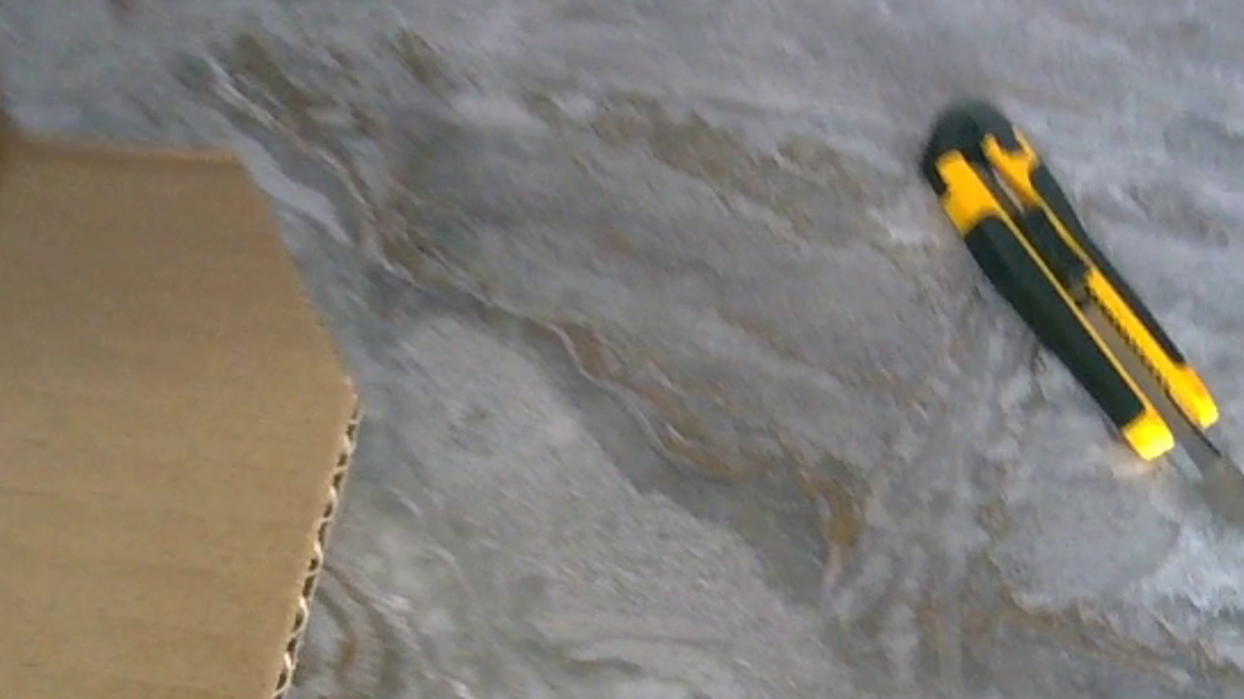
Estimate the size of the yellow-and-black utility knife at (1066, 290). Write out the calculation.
True size ≈ 17.2 cm
Edge pixels: (940, 116), (1236, 524)
Apparent size = √((1236 - 940)² + (524 - 116)²) = 504 px
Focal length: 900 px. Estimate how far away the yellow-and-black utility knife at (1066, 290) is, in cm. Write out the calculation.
Depth = focal length × true size / apparent size = 900 × 17.2 / 504 = 30.7 cm
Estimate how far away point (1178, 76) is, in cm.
35.4
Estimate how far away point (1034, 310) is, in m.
0.305
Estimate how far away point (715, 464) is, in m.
0.294
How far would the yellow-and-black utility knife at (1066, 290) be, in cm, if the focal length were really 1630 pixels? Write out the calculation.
Depth = focal length × true size / apparent size = 1630 × 17.2 / 504 = 55.6 cm
